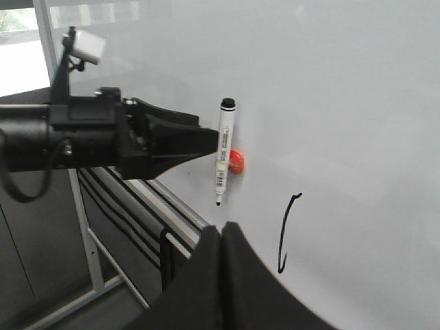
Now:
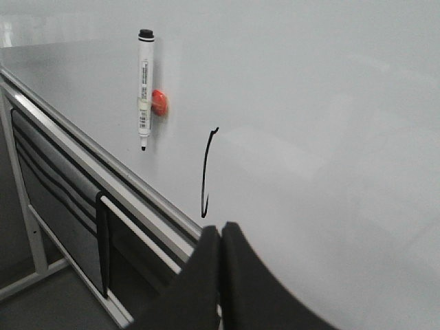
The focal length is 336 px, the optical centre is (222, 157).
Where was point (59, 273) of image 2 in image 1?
[114, 290]
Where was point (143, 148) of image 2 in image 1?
[218, 204]
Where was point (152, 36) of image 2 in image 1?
[233, 105]
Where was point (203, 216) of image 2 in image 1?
[279, 272]
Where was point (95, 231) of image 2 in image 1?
[158, 264]
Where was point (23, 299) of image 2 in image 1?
[82, 315]
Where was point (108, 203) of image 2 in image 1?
[172, 240]
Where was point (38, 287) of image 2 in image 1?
[95, 303]
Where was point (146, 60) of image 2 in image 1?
[227, 127]
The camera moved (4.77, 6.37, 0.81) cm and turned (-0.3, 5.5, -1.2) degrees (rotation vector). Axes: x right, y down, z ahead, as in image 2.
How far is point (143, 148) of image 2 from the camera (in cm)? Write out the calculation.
In image 1: (218, 204)
Lens distortion: small
With the camera's turn undone = (218, 204) rotated by (0.3, -5.5, 1.2) degrees = (185, 202)
Parallax in y = 202 − 148 = 54 px
Pixels from centre = 202 − 157 = 45 px
Depth = (focal length × move down − pixels from centre × move ahead) / parallax = (336 × 6.37 − 45 × 0.81) / 54 = (2140.32 − 36.45) / 54 = 2103.87 / 54 = 39.0 cm
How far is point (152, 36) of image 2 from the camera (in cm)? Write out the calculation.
In image 1: (233, 105)
Lens distortion: small
With the camera's turn undone = (233, 105) rotated by (0.3, -5.5, 1.2) degrees = (202, 103)
Parallax in y = 103 − 36 = 67 px
Pixels from centre = 103 − 157 = -54 px
Depth = (focal length × move down − pixels from centre × move ahead) / parallax = (336 × 6.37 − (-54) × 0.81) / 67 = (2140.32 − (-43.74)) / 67 = 2184.06 / 67 = 32.6 cm
